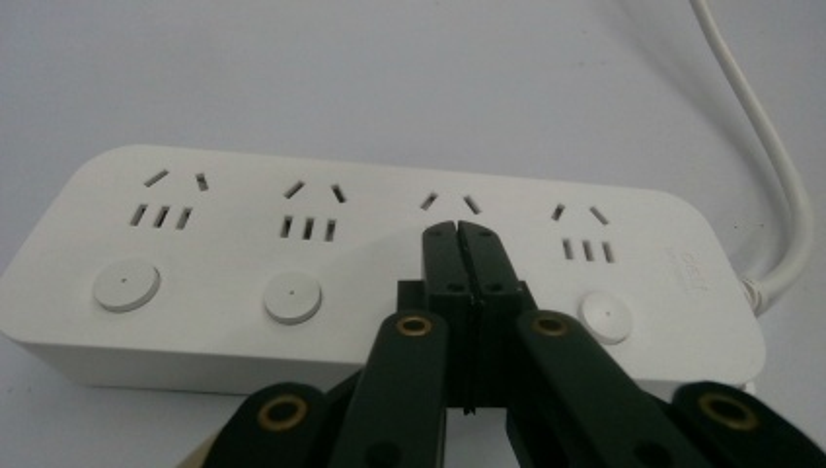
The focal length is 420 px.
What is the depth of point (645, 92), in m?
0.23
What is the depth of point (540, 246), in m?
0.13
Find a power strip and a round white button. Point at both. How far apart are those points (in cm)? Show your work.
Power strip: at (242, 254), depth ≈ 11.6 cm
Round white button: at (125, 285), depth ≈ 10.5 cm
Difference in the image plane ≈ 2.6 cm
Depth difference = 11.6 - 10.5 = 1.1 cm
Distance = √(difference in the image plane² + depth difference²) = √(2.6² + 1.1²) = 2.8 cm
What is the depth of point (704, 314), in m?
0.12
